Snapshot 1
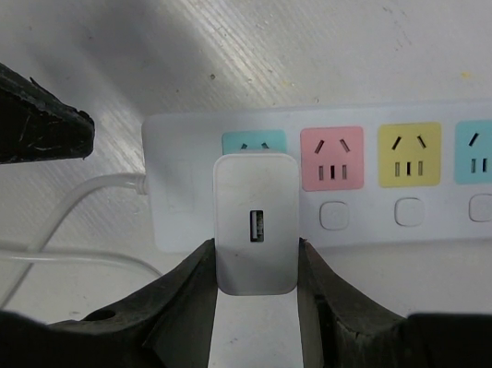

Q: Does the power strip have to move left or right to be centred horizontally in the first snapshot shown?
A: left
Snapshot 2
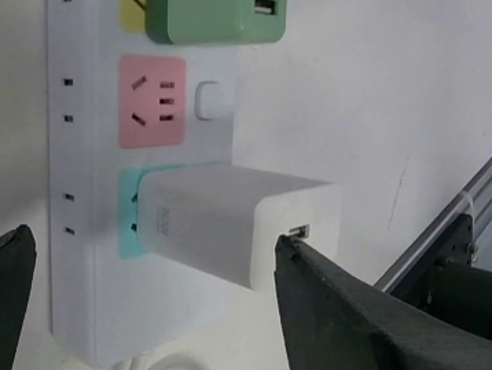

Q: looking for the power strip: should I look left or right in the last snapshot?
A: left
